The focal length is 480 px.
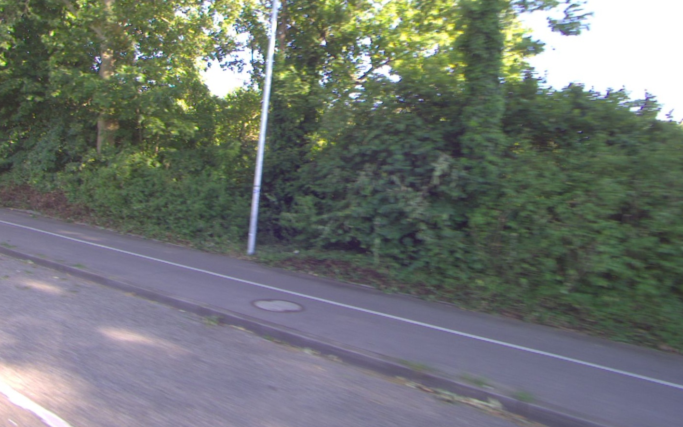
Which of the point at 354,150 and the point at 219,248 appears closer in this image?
the point at 354,150

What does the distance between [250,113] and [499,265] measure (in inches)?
572

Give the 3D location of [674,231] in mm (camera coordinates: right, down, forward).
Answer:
(4652, 247, 6930)

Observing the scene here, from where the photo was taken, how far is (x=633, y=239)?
7119 millimetres

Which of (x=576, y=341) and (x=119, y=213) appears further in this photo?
(x=119, y=213)

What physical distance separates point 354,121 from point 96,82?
25.8 feet

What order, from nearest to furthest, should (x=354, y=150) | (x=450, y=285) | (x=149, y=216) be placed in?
(x=450, y=285) < (x=354, y=150) < (x=149, y=216)

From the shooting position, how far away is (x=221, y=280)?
8.18 meters

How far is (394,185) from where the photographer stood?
9.92 metres

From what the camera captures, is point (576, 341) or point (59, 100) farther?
point (59, 100)

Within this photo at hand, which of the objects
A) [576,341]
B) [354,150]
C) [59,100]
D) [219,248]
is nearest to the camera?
[576,341]

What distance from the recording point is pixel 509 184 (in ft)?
27.8

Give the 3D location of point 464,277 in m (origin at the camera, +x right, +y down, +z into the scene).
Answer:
(2.07, 1.05, 8.17)

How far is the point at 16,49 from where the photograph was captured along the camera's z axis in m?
16.6

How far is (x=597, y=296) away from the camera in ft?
25.8

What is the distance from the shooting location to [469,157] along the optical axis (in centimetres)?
887

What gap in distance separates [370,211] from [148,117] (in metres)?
7.48

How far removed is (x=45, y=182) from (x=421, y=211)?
40.4 ft

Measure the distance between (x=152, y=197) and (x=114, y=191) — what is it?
1116 millimetres

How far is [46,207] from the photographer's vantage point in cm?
1451

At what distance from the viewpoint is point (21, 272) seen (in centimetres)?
735

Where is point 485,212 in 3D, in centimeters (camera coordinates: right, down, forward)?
(246, -2, 830)

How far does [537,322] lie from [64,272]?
7702mm
